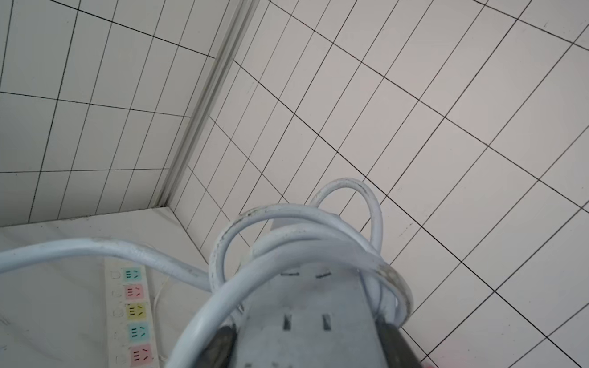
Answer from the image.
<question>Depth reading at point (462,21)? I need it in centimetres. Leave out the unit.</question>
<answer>46.6</answer>
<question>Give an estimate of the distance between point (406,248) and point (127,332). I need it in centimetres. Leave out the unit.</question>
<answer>52.9</answer>
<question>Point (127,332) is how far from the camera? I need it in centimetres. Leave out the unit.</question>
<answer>57.2</answer>
